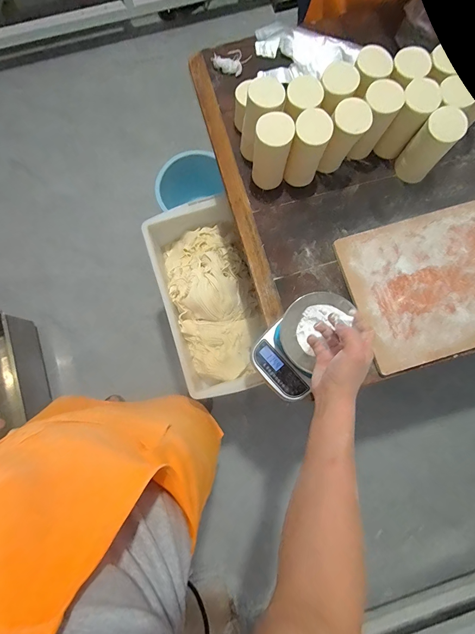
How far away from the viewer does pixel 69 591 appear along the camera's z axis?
19.3 cm

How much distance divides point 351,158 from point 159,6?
167.4 centimetres

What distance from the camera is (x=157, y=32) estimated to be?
170.1 cm

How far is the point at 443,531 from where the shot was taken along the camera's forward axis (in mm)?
1276

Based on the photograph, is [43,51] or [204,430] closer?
[204,430]

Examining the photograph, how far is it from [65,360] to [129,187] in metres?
0.905

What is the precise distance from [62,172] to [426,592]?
2.377m

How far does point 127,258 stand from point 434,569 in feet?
6.067

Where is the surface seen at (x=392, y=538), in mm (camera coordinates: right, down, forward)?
(631, 898, 1281)

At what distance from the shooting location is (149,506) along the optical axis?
36.6cm

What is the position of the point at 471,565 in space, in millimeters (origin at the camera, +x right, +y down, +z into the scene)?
(910, 965, 1227)

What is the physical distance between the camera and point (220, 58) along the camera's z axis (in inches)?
29.95

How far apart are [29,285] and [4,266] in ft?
0.526

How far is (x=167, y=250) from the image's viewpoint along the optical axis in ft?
3.283

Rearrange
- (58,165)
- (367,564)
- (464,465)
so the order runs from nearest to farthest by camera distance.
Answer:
(367,564) → (464,465) → (58,165)

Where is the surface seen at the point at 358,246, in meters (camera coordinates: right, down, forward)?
(0.261, -0.152, 0.678)

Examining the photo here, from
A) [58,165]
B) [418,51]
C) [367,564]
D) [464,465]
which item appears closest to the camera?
[418,51]

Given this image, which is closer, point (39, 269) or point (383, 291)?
point (383, 291)

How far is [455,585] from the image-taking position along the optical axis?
1.150m

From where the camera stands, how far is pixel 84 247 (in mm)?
1578

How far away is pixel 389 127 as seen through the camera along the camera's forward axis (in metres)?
0.670

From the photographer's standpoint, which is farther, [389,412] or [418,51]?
[389,412]

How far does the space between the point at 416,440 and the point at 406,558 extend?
454 mm
